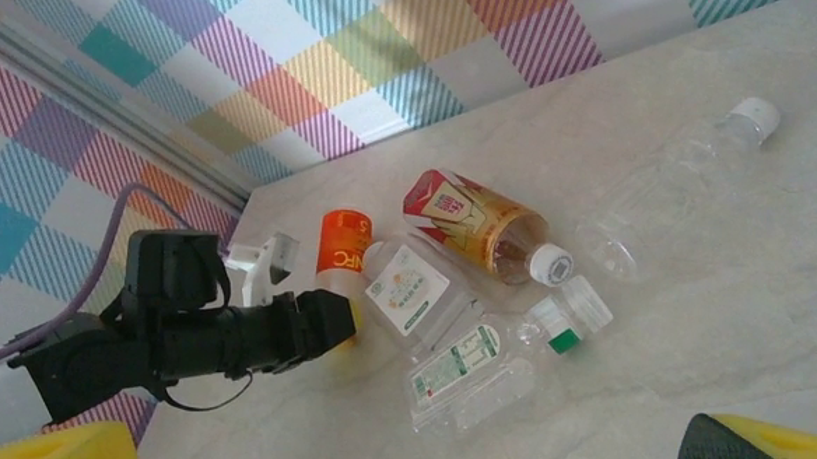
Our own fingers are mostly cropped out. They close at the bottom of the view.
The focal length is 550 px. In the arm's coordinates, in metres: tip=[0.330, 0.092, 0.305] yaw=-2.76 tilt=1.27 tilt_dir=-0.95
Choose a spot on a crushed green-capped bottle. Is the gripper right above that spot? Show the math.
Crushed green-capped bottle: at (481, 371)
Where the gripper would land: below the image
Error right in the image ≈ -0.112 m
Error up in the image ≈ 0.153 m
Image right, in the arm's axes = (cos(yaw), sin(yaw)) = (cos(-2.76), sin(-2.76)) = (-0.928, -0.372)
Image up, in the arm's axes = (-sin(yaw), cos(yaw)) = (0.372, -0.928)
Move = error right × image right + error up × image up = -0.112 × (-0.928, -0.372) + 0.153 × (0.372, -0.928) = (0.161, -0.100) m
Target = tip + move = (0.330, 0.092) + (0.161, -0.100) = (0.491, -0.008) m
Length of the move = √(0.161² + (-0.100)²) = 0.190 m
Lined up (within 0.02 m)? 0.190 ≥ 0.02, so no
